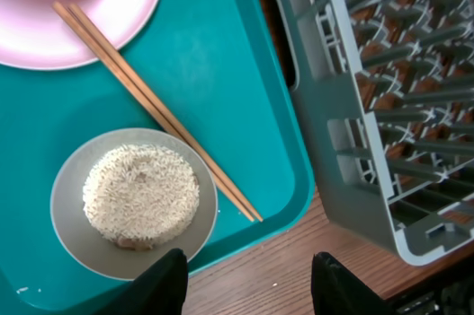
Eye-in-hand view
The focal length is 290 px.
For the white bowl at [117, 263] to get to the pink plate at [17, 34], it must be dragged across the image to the left.
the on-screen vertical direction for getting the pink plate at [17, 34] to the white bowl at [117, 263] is down
